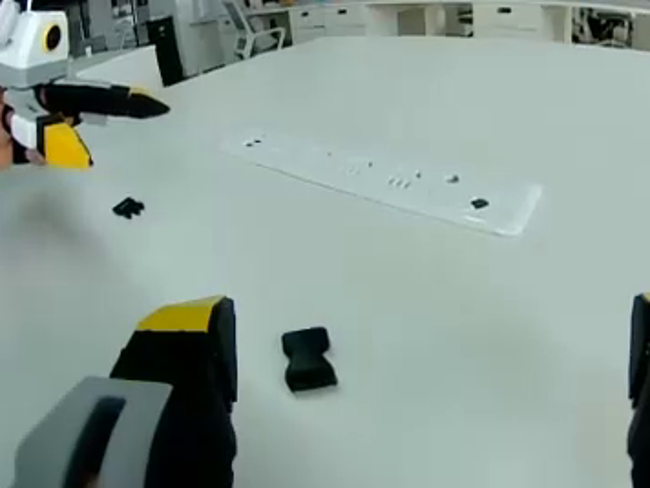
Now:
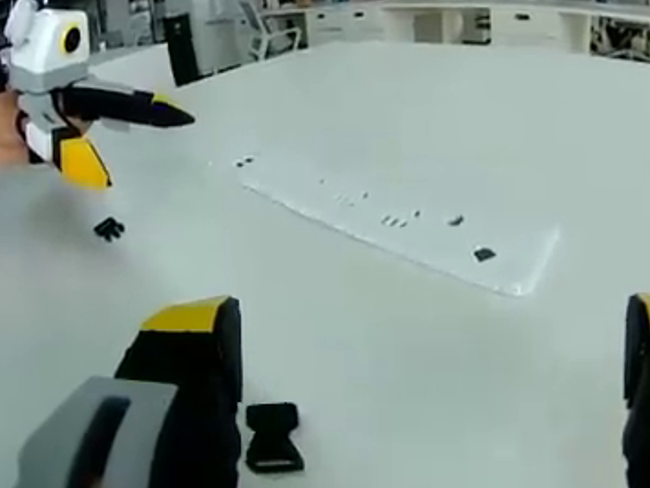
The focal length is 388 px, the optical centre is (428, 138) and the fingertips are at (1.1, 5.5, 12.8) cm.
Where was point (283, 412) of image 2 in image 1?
[315, 336]
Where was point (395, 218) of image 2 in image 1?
[399, 180]
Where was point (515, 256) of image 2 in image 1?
[505, 204]
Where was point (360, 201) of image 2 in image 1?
[366, 169]
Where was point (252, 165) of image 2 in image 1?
[261, 145]
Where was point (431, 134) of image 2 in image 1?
[425, 113]
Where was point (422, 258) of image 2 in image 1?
[422, 209]
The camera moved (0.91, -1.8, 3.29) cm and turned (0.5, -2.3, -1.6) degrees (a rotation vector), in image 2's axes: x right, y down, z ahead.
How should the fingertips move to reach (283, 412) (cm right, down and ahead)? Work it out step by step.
Match in image 1: (315, 336)
Lens distortion: too large to triangulate
Depth by eye ~ 10.6 cm
Right of the camera ~ -5.2 cm
Down from the camera ~ 9.8 cm
From the fingertips = (right, down, depth) - fingertips = (-5.2, 9.8, 10.6) - (1.1, 5.5, 12.8) = (-6.3, 4.3, -2.2) cm
Would closing now pinch that exact spot? no
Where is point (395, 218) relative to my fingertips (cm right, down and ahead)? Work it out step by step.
Match in image 1: (399, 180)
Lens distortion: small
Without the rotation = (399, 180) rotated by (-0.5, 2.3, 1.6) degrees = (413, 183)
Shift in y = 183 - 218 = -35 px
Pixels from centre = 183 - 138 = 45 px
Depth = (focal length * move down - pixels from centre * move ahead) / shift = (388 * (-1.8) - 45 * 3.29) / (-35) = (-698.4 - 148.05) / (-35) = -846.45 / (-35) = 24.2 cm
Right of the camera = (x - centre x) * depth / focal length = (395 - 428) * 24.2 / 388 = -2.1 cm
Down from the camera = (y - centre y) * depth / focal length = (218 - 138) * 24.2 / 388 = 5.0 cm
From the fingertips = (right, down, depth) - fingertips = (-2.1, 5.0, 24.2) - (1.1, 5.5, 12.8) = (-3.2, -0.5, 11.4) cm
Would closing now pinch that exact spot? no
